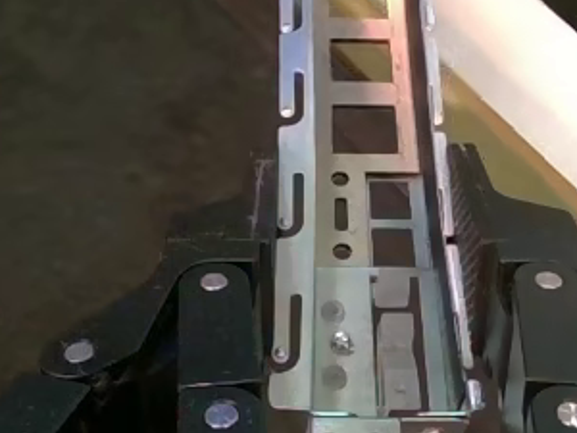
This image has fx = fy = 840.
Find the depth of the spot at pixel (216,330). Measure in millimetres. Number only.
109

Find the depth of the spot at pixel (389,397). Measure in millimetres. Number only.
141

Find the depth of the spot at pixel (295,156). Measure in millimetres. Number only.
164

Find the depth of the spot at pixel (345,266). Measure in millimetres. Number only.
153

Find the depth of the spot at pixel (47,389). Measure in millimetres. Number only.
101

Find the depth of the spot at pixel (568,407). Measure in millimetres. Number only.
97

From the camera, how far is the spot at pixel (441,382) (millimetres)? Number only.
142

